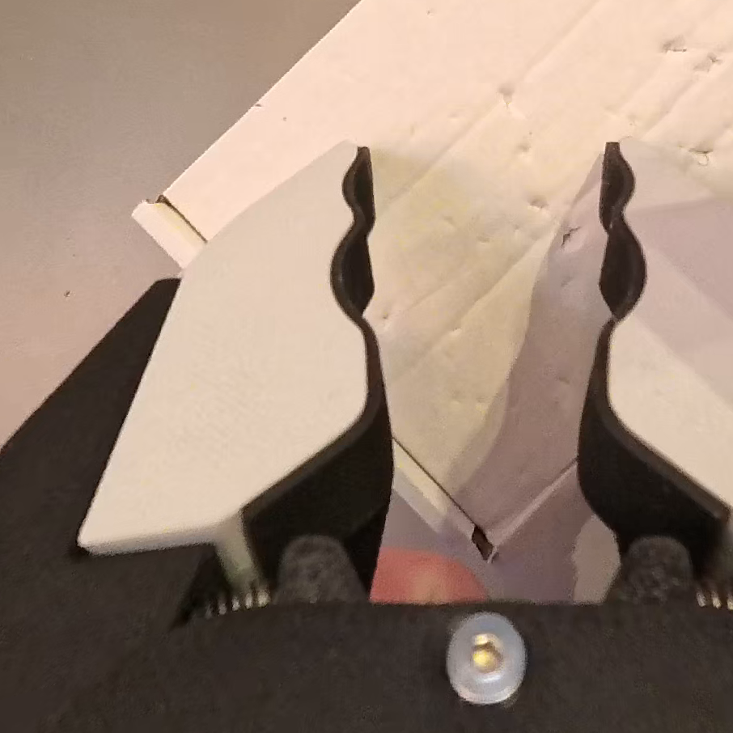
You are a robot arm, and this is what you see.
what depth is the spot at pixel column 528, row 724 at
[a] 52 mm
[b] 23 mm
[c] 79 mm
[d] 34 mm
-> [a]
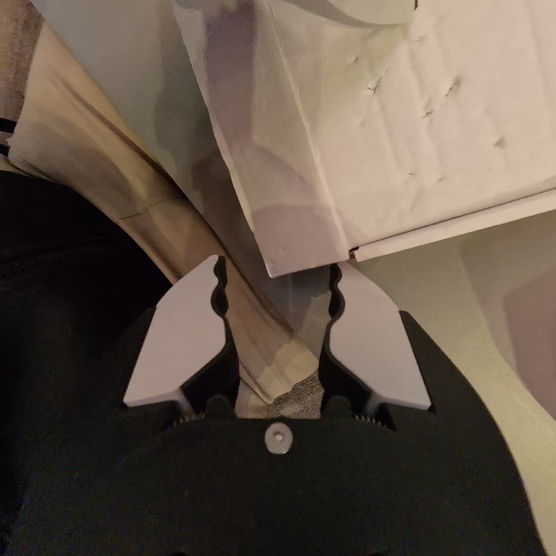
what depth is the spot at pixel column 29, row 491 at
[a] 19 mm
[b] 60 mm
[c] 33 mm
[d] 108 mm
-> [d]
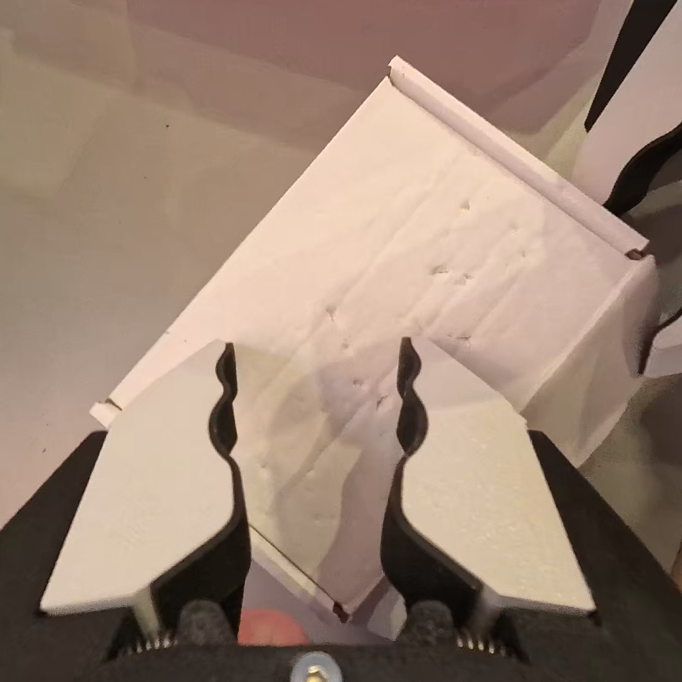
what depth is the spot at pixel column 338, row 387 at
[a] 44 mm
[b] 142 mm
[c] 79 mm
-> [b]
